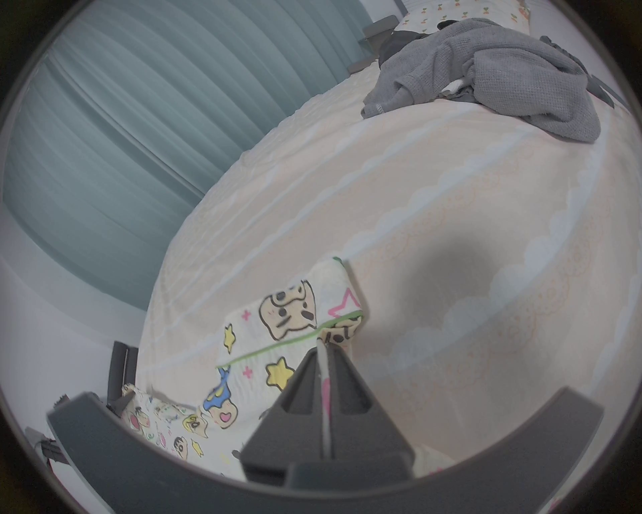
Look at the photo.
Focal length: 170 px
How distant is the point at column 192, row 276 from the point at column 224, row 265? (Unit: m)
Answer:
0.145 m.
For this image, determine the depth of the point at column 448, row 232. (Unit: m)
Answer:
0.089 m.
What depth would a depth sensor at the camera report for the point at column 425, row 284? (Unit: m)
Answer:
0.085 m.
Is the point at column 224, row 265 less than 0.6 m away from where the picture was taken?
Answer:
Yes.
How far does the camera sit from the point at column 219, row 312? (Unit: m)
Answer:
0.186 m.
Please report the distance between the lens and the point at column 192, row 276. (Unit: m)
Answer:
0.307 m.
